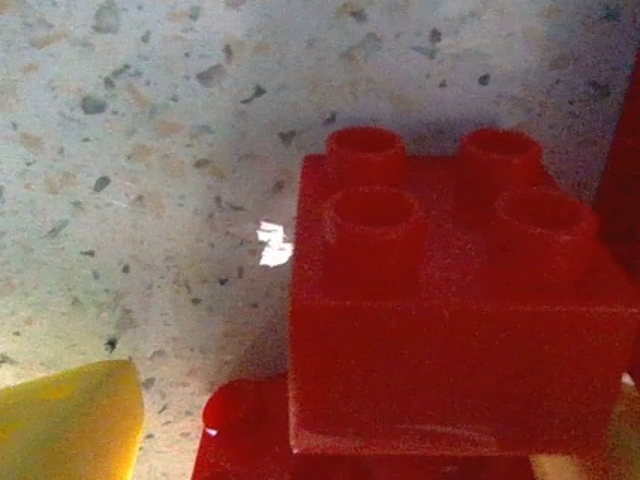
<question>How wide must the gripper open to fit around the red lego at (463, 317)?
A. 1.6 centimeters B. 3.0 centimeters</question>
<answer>B. 3.0 centimeters</answer>
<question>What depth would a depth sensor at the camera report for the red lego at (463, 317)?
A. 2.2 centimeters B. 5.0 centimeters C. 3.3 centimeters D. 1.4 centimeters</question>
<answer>B. 5.0 centimeters</answer>
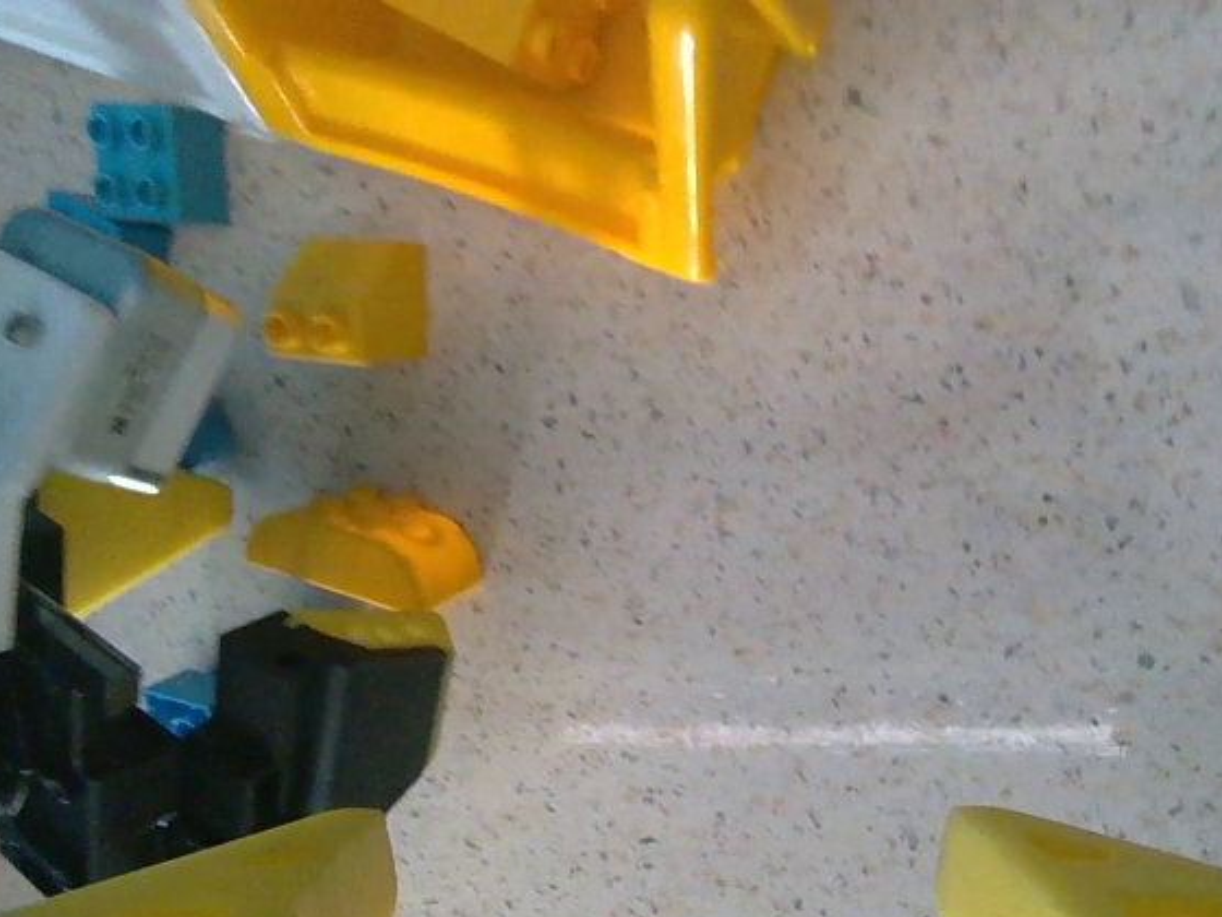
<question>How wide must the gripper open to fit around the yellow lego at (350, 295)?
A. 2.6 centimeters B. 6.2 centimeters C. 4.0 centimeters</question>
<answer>C. 4.0 centimeters</answer>
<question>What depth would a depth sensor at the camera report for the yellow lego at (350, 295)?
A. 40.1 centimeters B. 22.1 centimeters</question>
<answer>B. 22.1 centimeters</answer>
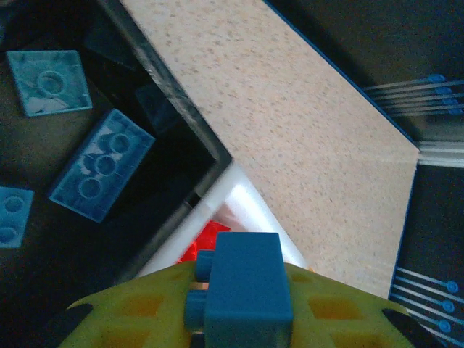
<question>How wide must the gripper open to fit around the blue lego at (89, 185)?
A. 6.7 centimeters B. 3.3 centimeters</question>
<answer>B. 3.3 centimeters</answer>
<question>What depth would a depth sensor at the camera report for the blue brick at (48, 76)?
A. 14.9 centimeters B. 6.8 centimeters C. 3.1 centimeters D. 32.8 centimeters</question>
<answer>A. 14.9 centimeters</answer>
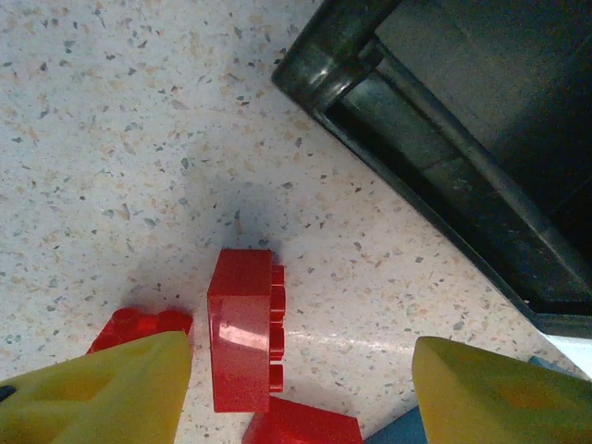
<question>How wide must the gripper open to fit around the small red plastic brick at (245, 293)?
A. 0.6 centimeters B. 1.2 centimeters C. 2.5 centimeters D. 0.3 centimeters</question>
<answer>C. 2.5 centimeters</answer>
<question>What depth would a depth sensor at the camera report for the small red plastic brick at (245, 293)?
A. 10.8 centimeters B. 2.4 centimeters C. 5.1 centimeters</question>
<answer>A. 10.8 centimeters</answer>
